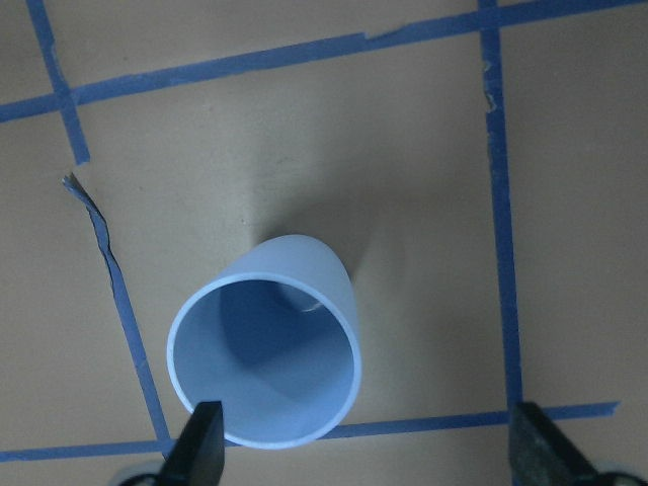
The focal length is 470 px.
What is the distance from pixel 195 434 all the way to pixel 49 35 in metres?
0.249

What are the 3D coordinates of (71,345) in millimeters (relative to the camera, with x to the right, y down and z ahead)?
(-174, 69, 319)

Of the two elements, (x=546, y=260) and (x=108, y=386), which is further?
(x=108, y=386)

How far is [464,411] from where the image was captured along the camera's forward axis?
1.011ft

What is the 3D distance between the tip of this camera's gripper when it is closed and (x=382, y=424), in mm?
171

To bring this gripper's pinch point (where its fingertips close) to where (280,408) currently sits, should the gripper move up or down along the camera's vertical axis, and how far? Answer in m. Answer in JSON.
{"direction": "down", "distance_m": 0.019}

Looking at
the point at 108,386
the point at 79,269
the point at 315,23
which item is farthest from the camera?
the point at 108,386

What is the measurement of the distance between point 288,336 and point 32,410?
0.208 metres

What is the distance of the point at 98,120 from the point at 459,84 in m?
0.206

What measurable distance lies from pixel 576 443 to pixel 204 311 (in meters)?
0.260

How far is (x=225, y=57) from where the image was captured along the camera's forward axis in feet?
0.847

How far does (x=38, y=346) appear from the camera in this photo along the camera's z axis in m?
0.321

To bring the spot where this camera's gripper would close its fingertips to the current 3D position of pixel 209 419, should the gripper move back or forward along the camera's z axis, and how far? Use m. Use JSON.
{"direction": "back", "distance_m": 0.028}

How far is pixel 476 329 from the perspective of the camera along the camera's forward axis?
0.291 m

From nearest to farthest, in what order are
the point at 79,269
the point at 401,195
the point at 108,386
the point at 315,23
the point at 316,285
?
1. the point at 316,285
2. the point at 315,23
3. the point at 401,195
4. the point at 79,269
5. the point at 108,386

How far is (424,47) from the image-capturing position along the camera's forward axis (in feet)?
0.816

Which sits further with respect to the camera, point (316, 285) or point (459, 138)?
point (459, 138)

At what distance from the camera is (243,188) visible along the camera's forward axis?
0.913ft

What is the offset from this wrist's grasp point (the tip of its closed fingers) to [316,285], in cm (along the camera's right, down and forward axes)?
(-1.7, -4.1, 3.5)

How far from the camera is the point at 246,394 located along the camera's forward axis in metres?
0.227

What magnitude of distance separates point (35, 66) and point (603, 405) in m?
0.401

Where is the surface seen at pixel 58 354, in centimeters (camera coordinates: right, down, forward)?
(-18.4, 7.6, 32.2)

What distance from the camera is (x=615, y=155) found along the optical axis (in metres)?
0.256

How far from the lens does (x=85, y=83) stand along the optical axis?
0.880 feet

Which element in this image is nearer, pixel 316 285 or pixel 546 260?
pixel 316 285

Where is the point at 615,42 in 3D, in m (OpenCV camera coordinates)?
(0.148, -0.105, 0.241)

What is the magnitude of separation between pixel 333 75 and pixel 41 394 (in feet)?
0.974
